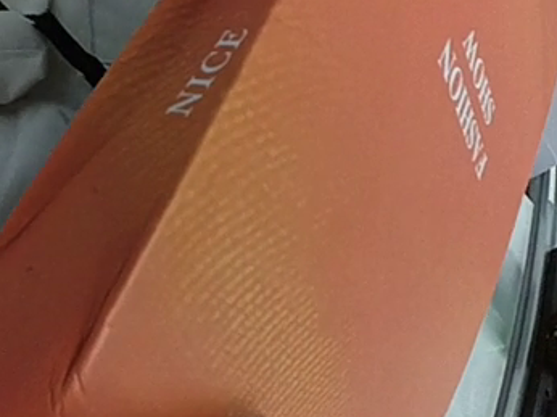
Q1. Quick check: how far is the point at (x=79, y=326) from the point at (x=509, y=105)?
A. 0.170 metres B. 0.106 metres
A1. A

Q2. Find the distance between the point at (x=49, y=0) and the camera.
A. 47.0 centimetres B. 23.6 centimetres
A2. B

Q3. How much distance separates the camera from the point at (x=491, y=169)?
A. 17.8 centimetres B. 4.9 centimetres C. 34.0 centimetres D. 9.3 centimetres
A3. A

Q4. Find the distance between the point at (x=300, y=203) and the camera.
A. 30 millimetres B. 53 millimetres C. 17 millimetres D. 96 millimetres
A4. D

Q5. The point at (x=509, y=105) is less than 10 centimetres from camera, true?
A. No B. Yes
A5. A

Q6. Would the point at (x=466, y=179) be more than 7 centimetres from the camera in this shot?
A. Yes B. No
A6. A

